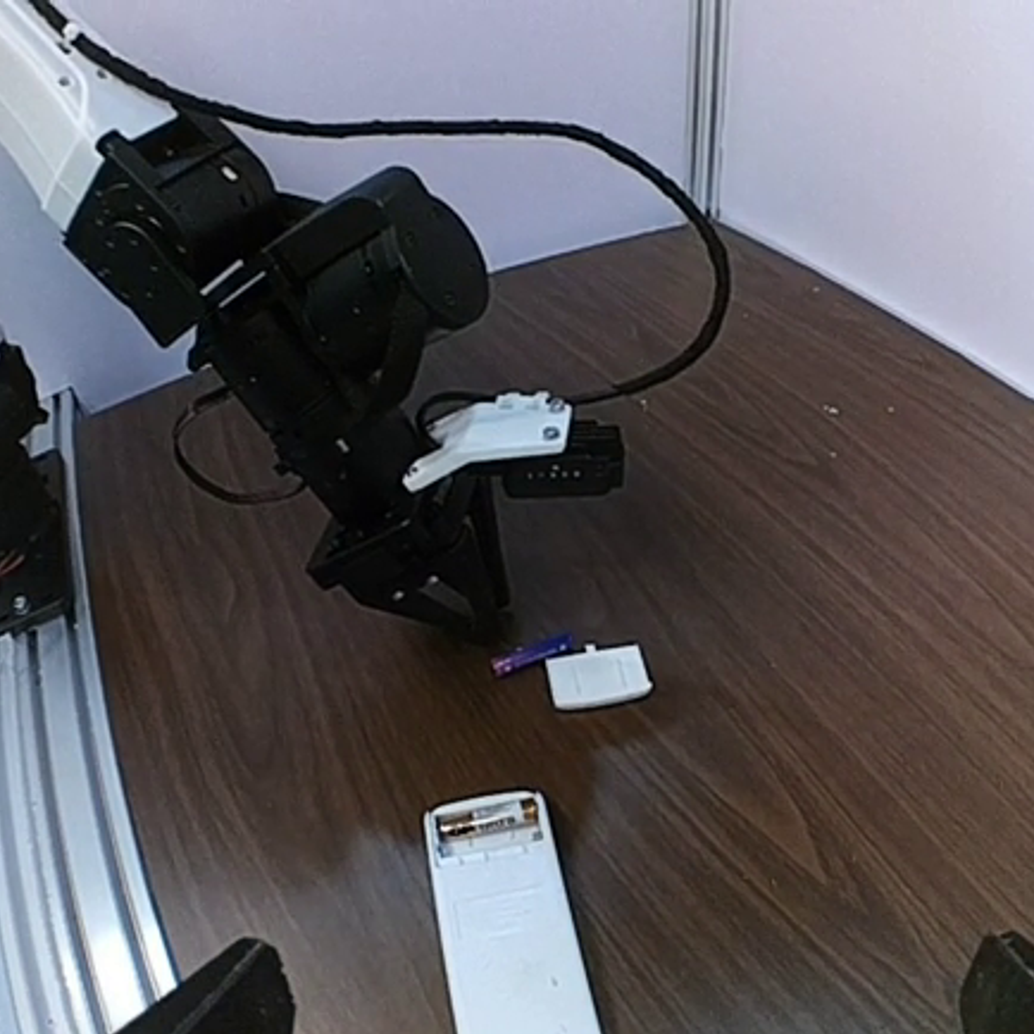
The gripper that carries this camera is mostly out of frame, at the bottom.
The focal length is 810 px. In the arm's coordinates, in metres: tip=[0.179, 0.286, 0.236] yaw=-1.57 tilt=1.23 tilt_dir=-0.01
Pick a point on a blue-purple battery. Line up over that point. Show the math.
Blue-purple battery: at (561, 644)
Going straight down, the gripper lands: below the picture
Error right in the picture ≈ -0.032 m
Error up in the picture ≈ 0.250 m
Picture right, in the arm's axes = (cos(yaw), sin(yaw)) = (cos(-1.57), sin(-1.57)) = (0.001, -1.000)
Picture up, in the arm's axes = (-sin(yaw), cos(yaw)) = (1.000, 0.001)
Move = error right × picture right + error up × picture up = -0.032 × (0.001, -1.000) + 0.250 × (1.000, 0.001) = (0.250, 0.032) m
Target = tip + move = (0.179, 0.286) + (0.250, 0.032) = (0.429, 0.318) m
Length of the move = √(0.250² + 0.032²) = 0.252 m
Lined up before moving (within 0.02 m)? 0.252 ≥ 0.02, so no
